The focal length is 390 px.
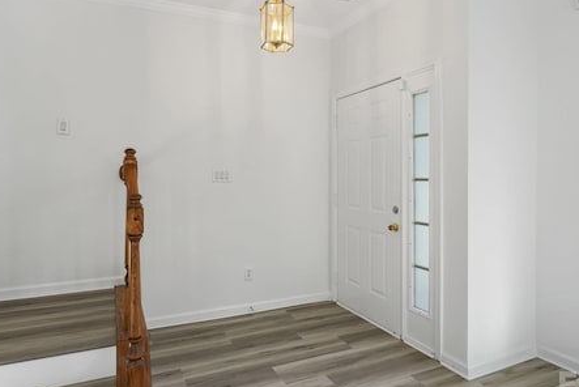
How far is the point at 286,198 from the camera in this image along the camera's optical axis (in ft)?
12.4

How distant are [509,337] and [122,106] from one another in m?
3.33

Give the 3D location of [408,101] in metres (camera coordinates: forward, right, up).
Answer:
(2.99, 0.91, 0.71)

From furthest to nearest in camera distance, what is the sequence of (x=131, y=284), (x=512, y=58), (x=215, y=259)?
(x=215, y=259), (x=512, y=58), (x=131, y=284)

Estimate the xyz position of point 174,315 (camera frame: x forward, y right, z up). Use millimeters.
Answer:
(3352, -981, -1031)

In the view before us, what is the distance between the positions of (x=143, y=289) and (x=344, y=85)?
2.56 meters

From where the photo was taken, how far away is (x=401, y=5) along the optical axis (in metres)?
2.98

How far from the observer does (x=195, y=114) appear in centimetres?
334

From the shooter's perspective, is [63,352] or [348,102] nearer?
[63,352]

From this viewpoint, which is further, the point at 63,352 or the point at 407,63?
the point at 407,63

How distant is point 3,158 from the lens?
9.02 ft

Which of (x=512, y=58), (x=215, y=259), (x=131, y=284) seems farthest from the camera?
(x=215, y=259)

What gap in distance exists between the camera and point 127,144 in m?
3.11

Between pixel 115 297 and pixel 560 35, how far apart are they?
3.56 meters

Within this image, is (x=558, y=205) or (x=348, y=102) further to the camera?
(x=348, y=102)

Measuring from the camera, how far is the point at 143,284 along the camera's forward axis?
3219mm

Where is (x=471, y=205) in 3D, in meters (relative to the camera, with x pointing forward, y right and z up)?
(2.57, 1.17, -0.07)

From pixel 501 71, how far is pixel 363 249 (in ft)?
5.85

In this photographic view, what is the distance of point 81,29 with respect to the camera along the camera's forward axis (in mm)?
2927

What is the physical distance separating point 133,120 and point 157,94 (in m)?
0.29

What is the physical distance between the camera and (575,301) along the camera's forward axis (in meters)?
2.67

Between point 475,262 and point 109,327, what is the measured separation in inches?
90.9

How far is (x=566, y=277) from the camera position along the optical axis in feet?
8.90
